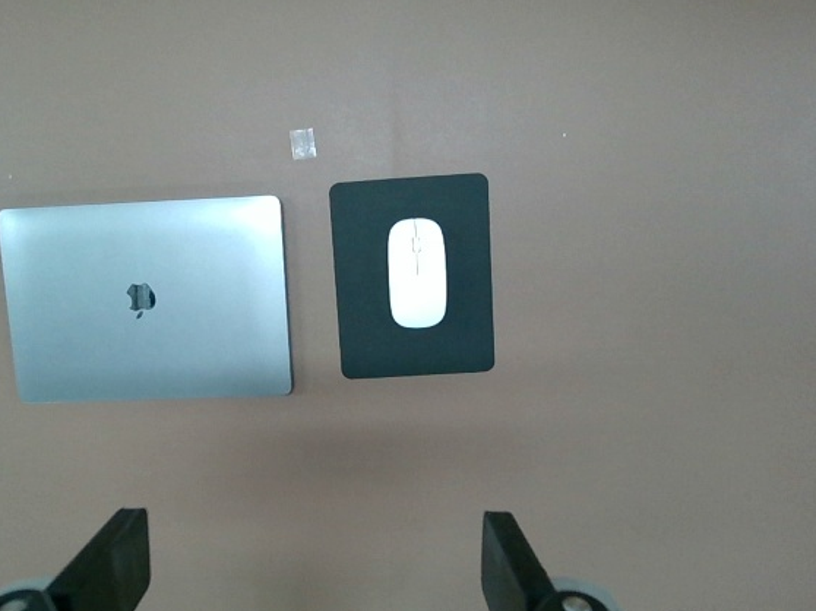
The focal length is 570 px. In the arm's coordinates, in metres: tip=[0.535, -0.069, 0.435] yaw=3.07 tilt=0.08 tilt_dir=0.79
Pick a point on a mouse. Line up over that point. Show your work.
Mouse: pixel (414, 241)
Spot straight below the gripper: (366, 306)
Gap right in the image ≈ 0.051 m
Gap up in the image ≈ 0.066 m
Image right, in the arm's axes = (cos(yaw), sin(yaw)) = (cos(3.07), sin(3.07)) = (-0.997, 0.072)
Image up, in the arm's axes = (-sin(yaw), cos(yaw)) = (-0.072, -0.997)
Move = gap right * image right + gap up * image up = 0.051 * (-0.997, 0.072) + 0.066 * (-0.072, -0.997) = (-0.056, -0.062) m
Target = tip + move = (0.535, -0.069) + (-0.056, -0.062) = (0.479, -0.131) m
Distance to move = sqrt((-0.056)^2 + (-0.062)^2) = 0.084 m
Lined up before moving (within 0.02 m)? 0.084 >= 0.02, so no
